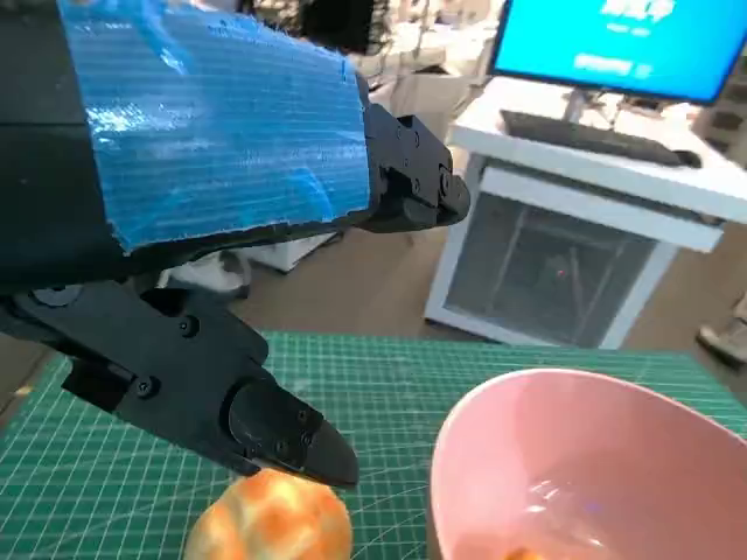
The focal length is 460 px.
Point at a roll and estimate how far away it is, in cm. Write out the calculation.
Pixel: (272, 518)
Edges: (202, 513), (348, 513)
Apparent size = 348 - 202 = 146 px
Actual size ≈ 7.1 cm
Depth = focal length * actual size / apparent size = 460 * 7.1 / 146 = 22.4 cm
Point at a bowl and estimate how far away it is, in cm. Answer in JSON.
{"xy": [585, 456], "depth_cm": 26.9}
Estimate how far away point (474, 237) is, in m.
1.177
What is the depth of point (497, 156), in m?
0.945
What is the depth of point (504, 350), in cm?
42.9
